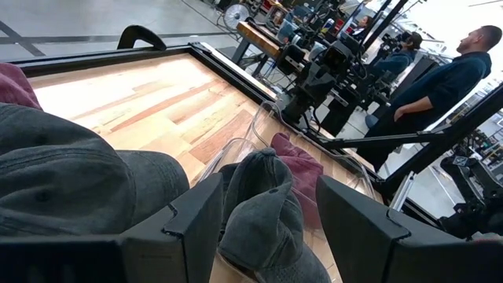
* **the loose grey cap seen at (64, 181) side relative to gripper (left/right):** Left
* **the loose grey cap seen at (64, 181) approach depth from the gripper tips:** 11.3 centimeters
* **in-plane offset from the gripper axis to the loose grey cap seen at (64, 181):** 18.9 centimeters to the left, 5.9 centimeters down
